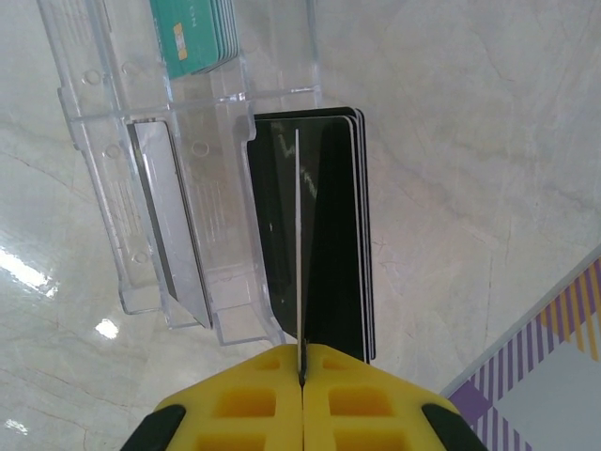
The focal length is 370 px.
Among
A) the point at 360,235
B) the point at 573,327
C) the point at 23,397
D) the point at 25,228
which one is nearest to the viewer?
the point at 360,235

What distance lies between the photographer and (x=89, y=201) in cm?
20.0

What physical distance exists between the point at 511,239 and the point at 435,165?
8.8 cm

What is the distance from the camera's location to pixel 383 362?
0.276 m

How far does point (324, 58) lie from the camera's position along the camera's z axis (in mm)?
202

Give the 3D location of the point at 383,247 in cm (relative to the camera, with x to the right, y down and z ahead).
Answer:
(5.8, 1.4, 24.6)

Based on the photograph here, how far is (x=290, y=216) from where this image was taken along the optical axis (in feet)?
0.400

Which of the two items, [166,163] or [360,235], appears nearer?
[360,235]

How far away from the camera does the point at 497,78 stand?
22.6 centimetres

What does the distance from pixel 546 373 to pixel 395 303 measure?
178 mm

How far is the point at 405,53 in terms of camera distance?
8.28 inches

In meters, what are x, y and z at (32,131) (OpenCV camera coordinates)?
(-0.133, -0.048, 0.184)

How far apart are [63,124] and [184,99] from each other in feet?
0.204

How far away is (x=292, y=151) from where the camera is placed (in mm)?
113

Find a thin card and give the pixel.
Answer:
(299, 244)

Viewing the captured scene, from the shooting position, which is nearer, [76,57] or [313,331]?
[313,331]

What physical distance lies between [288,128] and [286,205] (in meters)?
0.025

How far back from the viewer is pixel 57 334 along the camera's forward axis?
0.718 feet

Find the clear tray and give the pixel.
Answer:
(141, 188)
